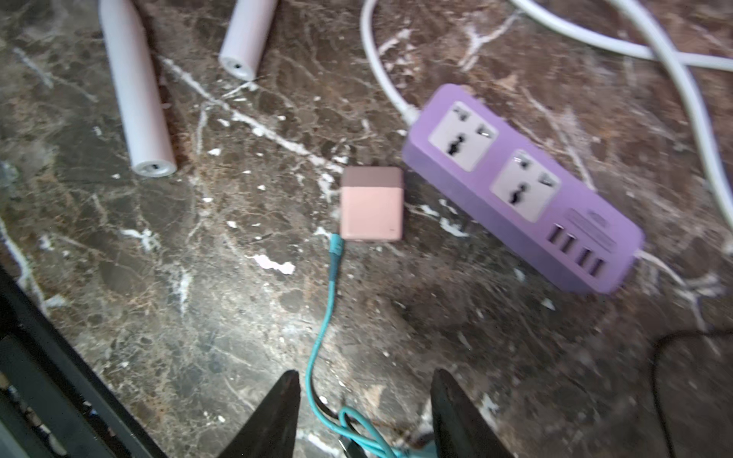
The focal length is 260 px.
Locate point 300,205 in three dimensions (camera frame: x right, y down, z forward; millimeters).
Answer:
(-47, -21, 193)

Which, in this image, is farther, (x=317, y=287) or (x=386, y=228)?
(x=317, y=287)

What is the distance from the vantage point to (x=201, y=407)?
0.179 m

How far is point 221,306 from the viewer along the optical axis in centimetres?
18.6

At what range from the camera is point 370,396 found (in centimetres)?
18.0

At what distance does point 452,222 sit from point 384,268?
0.060 meters

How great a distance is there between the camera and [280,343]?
183 mm

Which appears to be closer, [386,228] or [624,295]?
[386,228]

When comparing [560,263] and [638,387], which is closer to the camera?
[560,263]

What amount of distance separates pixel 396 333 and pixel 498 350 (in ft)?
0.240

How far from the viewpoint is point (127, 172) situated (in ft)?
0.641

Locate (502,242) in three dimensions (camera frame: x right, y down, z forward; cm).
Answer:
(10.4, 0.5, 19.1)

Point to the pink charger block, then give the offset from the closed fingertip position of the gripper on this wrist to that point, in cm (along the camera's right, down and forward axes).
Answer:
[372, 206], offset (0.5, -6.8, 7.1)

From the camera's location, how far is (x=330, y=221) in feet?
0.631

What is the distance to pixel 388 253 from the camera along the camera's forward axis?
190mm

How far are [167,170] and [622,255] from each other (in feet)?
1.023

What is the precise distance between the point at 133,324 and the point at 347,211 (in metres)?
0.173

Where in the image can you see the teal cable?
(324,329)

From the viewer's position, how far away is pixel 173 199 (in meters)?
0.194
